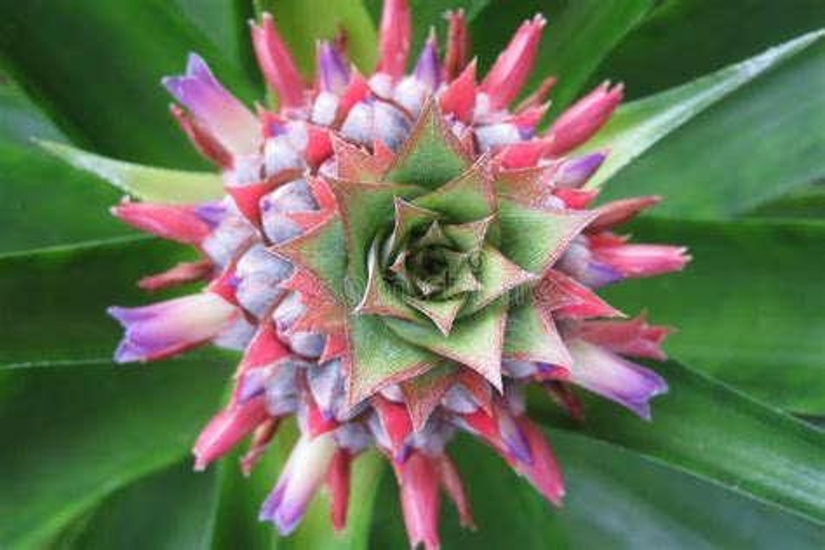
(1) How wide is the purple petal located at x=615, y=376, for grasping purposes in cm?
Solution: 0.6
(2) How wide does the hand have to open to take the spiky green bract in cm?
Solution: 3.5
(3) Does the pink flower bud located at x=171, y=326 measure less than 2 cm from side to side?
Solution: Yes
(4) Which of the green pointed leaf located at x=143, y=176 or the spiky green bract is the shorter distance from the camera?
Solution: spiky green bract
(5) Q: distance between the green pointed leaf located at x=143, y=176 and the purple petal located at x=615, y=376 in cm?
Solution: 7.9
